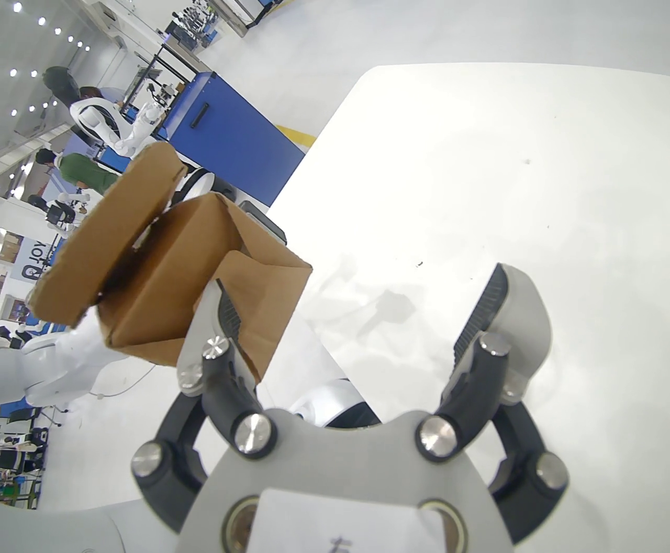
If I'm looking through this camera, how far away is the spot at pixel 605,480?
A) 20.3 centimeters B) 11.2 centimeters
A
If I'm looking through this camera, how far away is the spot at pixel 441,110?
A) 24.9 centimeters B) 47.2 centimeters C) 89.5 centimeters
B
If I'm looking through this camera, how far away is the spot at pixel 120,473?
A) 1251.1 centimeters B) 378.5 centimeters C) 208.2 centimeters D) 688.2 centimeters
C
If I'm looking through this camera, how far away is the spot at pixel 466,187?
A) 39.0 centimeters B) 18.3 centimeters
A
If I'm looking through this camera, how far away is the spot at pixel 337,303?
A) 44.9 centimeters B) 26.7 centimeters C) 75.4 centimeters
A
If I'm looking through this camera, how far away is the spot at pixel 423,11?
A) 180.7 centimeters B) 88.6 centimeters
A
